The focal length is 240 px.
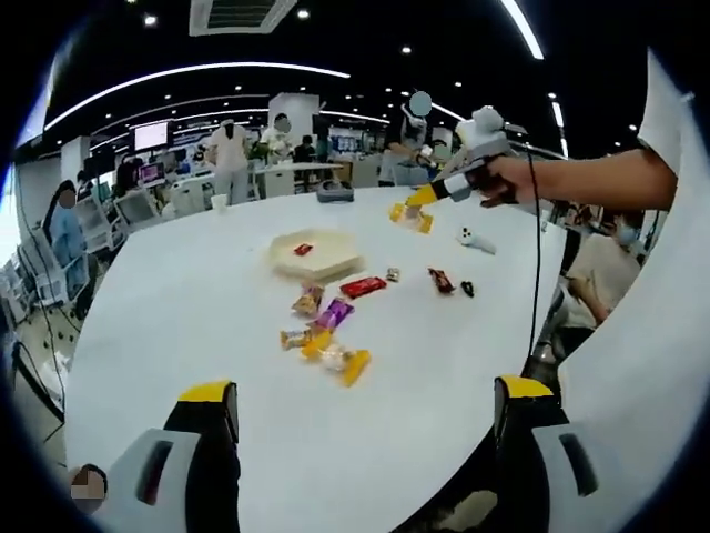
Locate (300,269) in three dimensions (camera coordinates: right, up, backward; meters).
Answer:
(-0.115, 0.007, -0.431)

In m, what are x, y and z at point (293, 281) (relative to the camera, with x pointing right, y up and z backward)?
(-0.131, -0.016, -0.439)

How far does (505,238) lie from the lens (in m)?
0.79

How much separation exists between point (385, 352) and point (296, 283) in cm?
22.0

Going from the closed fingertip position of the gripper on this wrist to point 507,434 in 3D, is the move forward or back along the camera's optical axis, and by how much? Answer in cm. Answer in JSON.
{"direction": "back", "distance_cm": 6.3}

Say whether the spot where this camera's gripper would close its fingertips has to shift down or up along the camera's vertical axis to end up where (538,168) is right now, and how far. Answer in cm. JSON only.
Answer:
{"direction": "up", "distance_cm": 20.0}

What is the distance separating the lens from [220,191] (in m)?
1.99

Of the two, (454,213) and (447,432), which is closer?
(447,432)

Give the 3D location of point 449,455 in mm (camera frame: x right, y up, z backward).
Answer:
(90, -186, -173)

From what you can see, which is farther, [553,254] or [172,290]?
[553,254]

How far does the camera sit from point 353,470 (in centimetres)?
16.2

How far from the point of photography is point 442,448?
0.18 metres

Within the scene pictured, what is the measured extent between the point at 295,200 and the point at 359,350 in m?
0.92

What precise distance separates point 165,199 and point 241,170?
922 mm

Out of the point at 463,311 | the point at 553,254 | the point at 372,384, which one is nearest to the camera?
the point at 372,384

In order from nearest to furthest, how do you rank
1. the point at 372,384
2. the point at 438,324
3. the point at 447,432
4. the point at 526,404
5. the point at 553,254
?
the point at 526,404 → the point at 447,432 → the point at 372,384 → the point at 438,324 → the point at 553,254

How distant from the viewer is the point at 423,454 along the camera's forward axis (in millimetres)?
177

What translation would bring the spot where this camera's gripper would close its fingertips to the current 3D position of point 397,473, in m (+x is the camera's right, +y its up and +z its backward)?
(0.037, -0.139, -0.036)

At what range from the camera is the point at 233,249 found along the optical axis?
21.56 inches

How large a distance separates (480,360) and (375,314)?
0.18 m

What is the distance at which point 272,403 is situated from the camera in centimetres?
21.9

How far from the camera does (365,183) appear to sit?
4.88 m

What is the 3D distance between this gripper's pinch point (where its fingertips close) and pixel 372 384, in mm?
156

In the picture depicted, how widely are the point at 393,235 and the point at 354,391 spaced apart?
0.51 meters

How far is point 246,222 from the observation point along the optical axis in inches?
29.27

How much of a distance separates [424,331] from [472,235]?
0.45 meters

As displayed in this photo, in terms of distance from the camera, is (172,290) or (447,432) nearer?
(447,432)
